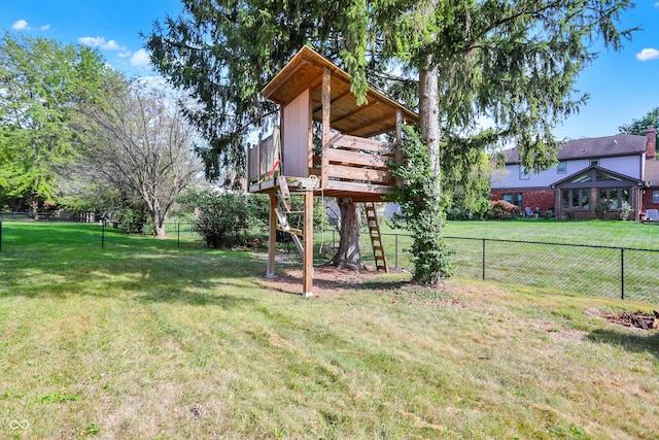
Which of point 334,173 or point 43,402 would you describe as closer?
point 43,402

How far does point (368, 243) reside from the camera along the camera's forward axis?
16562 mm

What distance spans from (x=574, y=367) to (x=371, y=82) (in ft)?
30.0

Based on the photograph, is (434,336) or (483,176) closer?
(434,336)

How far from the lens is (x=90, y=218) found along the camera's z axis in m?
31.4

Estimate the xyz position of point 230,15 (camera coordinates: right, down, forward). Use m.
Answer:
(-2.57, -5.28, 9.17)

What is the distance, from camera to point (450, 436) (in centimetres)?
260

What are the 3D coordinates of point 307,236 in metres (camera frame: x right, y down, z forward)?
(-0.44, 0.32, 6.98)

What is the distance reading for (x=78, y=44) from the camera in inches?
1104

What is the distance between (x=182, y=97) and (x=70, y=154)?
337 inches

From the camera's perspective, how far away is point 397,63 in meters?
10.2

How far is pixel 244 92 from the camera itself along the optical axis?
901 cm

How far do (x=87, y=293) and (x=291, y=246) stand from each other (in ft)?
32.1

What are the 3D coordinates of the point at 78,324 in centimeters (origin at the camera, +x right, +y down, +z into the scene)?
(-346, 143, 489)

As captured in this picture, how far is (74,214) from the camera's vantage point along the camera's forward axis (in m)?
32.2

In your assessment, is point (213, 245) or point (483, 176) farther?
point (213, 245)

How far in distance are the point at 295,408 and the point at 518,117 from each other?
9564 millimetres

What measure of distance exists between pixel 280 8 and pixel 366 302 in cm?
575

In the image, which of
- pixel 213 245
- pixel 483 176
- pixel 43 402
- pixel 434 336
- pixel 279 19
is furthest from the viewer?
pixel 213 245

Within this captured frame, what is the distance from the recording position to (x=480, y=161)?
1102 centimetres

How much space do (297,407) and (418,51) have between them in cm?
615

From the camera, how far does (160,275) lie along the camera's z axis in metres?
8.69

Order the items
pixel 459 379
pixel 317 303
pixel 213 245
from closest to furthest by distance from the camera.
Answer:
1. pixel 459 379
2. pixel 317 303
3. pixel 213 245
